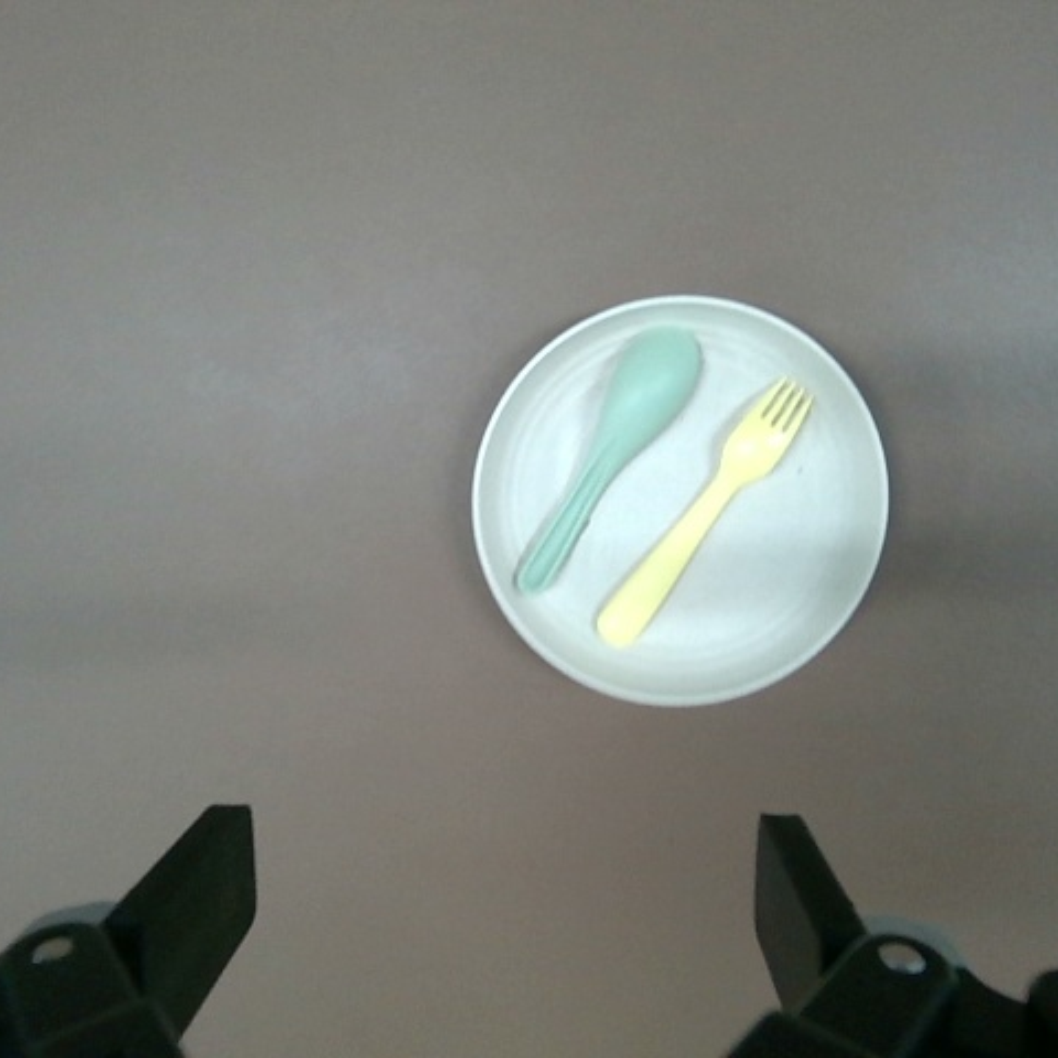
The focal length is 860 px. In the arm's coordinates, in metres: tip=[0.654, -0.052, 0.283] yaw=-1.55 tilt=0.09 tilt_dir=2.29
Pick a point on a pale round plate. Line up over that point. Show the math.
Pale round plate: at (776, 583)
Spot straight below the gripper: (577, 579)
Offset right in the image ≈ 0.102 m
Offset up in the image ≈ -0.002 m
Image right, in the arm's axes = (cos(yaw), sin(yaw)) = (cos(-1.55), sin(-1.55)) = (0.021, -1.000)
Image up, in the arm's axes = (-sin(yaw), cos(yaw)) = (1.000, 0.021)
Move = offset right * image right + offset up * image up = 0.102 * (0.021, -1.000) + (-0.002) * (1.000, 0.021) = (0.000, -0.102) m
Goal = tip + move = (0.654, -0.052) + (0.000, -0.102) = (0.654, -0.154) m
Distance to move = sqrt(0.000^2 + (-0.102)^2) = 0.102 m
Lined up before moving (within 0.02 m)? 0.102 >= 0.02, so no
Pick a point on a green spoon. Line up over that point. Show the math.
Green spoon: at (657, 364)
Spot straight below the gripper: (577, 579)
Offset right in the image ≈ 0.041 m
Offset up in the image ≈ 0.108 m
Image right, in the arm's axes = (cos(yaw), sin(yaw)) = (cos(-1.55), sin(-1.55)) = (0.021, -1.000)
Image up, in the arm's axes = (-sin(yaw), cos(yaw)) = (1.000, 0.021)
Move = offset right * image right + offset up * image up = 0.041 * (0.021, -1.000) + 0.108 * (1.000, 0.021) = (0.109, -0.039) m
Goal = tip + move = (0.654, -0.052) + (0.109, -0.039) = (0.763, -0.091) m
Distance to move = sqrt(0.109^2 + (-0.039)^2) = 0.116 m
Lined up before moving (within 0.02 m)? 0.116 >= 0.02, so no
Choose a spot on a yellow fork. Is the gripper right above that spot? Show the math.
Yellow fork: at (765, 430)
Spot straight below the gripper: (577, 579)
Offset right in the image ≈ 0.094 m
Offset up in the image ≈ 0.075 m
Image right, in the arm's axes = (cos(yaw), sin(yaw)) = (cos(-1.55), sin(-1.55)) = (0.021, -1.000)
Image up, in the arm's axes = (-sin(yaw), cos(yaw)) = (1.000, 0.021)
Move = offset right * image right + offset up * image up = 0.094 * (0.021, -1.000) + 0.075 * (1.000, 0.021) = (0.077, -0.092) m
Goal = tip + move = (0.654, -0.052) + (0.077, -0.092) = (0.731, -0.144) m
Distance to move = sqrt(0.077^2 + (-0.092)^2) = 0.120 m
Lined up (within 0.02 m)? 0.120 >= 0.02, so no
